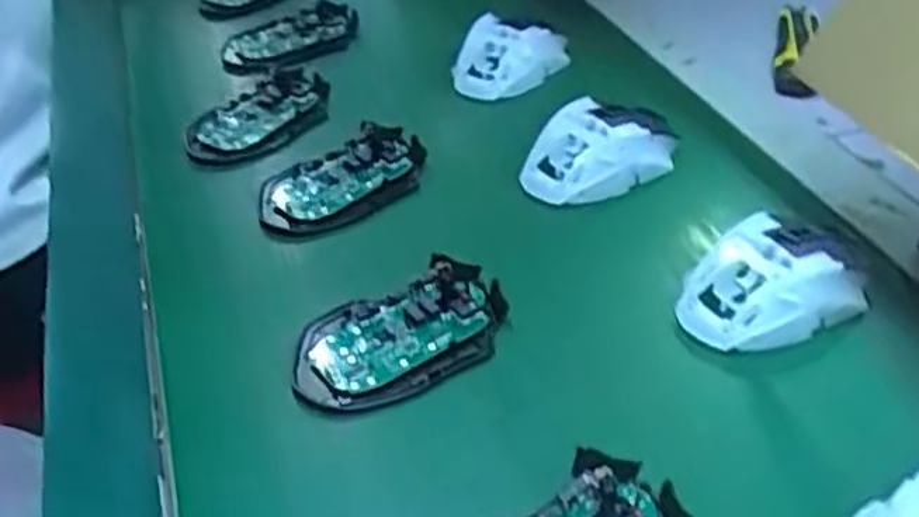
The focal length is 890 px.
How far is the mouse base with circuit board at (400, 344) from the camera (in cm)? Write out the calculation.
Opposite edges: (292, 391), (500, 286)
Physical size ≈ 11.8 cm
Size in pixels = √((500 - 292)² + (391 - 286)²) = 233 px
Distance from the camera = focal length × physical size / size in pixels = 890 × 11.8 / 233 = 45.1 cm
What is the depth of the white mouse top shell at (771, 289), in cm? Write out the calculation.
Opposite edges: (674, 306), (869, 306)
Physical size ≈ 10.3 cm
Size in pixels = 869 - 674 = 195 px
Distance from the camera = focal length × physical size / size in pixels = 890 × 10.3 / 195 = 47.0 cm
